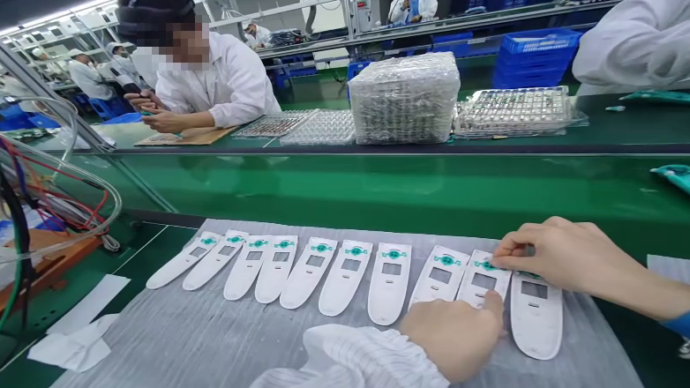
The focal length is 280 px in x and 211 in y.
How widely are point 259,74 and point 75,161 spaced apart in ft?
3.344

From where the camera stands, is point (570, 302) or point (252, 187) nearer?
point (570, 302)

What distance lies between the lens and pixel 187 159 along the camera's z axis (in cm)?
106.3

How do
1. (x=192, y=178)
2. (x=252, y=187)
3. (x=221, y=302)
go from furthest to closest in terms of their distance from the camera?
(x=252, y=187), (x=192, y=178), (x=221, y=302)

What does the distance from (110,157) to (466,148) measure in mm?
1250

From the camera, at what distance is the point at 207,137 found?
0.961 metres

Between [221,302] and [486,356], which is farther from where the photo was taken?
[221,302]

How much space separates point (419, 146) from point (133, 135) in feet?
5.096

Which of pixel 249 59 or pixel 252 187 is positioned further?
pixel 252 187

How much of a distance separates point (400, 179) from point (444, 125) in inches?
8.40

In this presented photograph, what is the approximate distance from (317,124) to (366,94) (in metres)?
0.277

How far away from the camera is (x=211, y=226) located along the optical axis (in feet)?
1.531

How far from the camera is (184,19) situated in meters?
0.893

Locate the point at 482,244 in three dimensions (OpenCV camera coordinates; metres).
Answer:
(0.173, 0.086, 0.360)

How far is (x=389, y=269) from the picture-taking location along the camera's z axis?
1.162 feet

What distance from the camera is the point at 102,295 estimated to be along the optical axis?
1.239 ft

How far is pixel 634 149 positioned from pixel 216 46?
3.757 ft

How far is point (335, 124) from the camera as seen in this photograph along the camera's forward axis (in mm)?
829

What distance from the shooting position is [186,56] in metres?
0.892

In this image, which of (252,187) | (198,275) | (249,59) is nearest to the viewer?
(198,275)

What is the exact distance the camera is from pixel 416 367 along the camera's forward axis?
0.582 feet

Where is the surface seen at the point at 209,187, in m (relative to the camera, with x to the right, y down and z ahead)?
(-0.622, -0.039, 1.217)

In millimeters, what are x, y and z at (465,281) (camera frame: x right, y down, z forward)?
(139, 136, 326)
